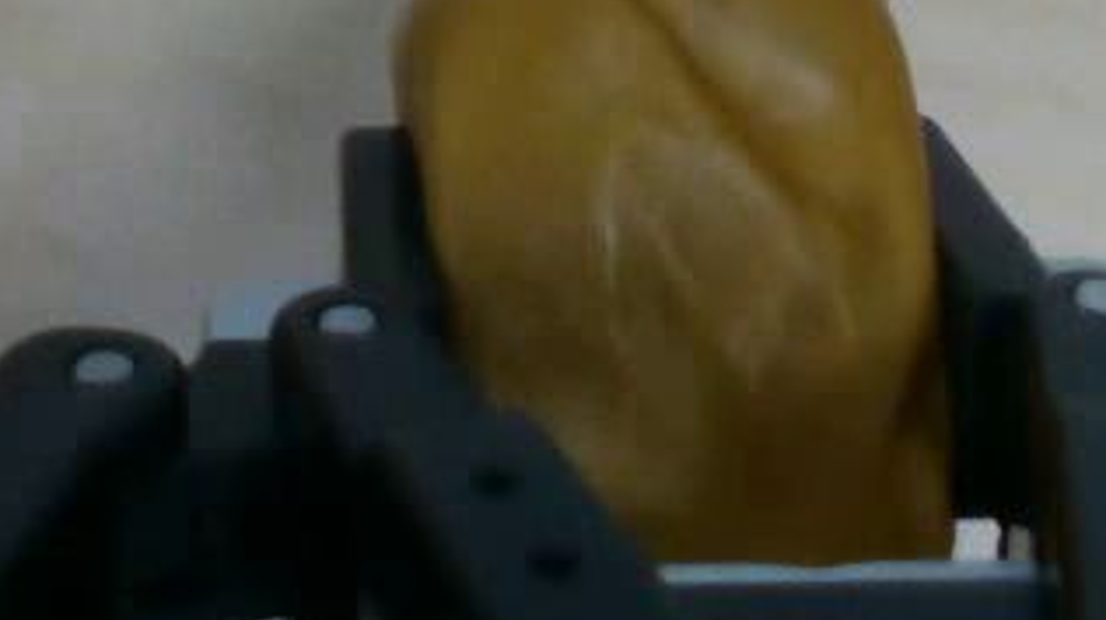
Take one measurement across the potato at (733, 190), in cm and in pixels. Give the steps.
Actual span ≈ 3.9 cm
Opposite edges: (423, 216), (926, 175)
Span in the image = √((926 - 423)² + (216 - 175)²) = 505 px
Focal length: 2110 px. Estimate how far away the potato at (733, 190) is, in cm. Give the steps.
Distance from the camera = focal length · actual span / span in the image = 2110 · 3.9 / 505 = 16.3 cm
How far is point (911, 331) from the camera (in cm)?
15.9
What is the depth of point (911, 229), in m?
0.162
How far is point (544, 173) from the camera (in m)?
0.165
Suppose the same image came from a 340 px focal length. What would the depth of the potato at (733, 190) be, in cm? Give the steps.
Distance from the camera = focal length · actual span / span in the image = 340 · 3.9 / 505 = 2.6 cm
